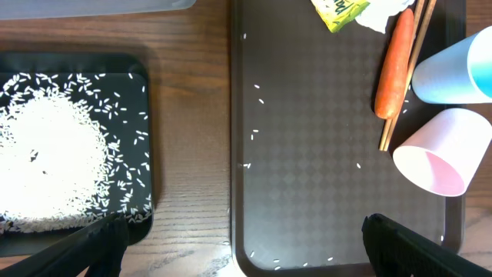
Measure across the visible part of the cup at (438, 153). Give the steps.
Actual span ≈ 10.1 cm
Endpoints: (421, 188), (461, 109)
Span in pixels = √((461 − 421)² + (188 − 109)²) = 89 px
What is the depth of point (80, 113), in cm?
26.3
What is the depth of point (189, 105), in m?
0.284
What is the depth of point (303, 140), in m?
0.300
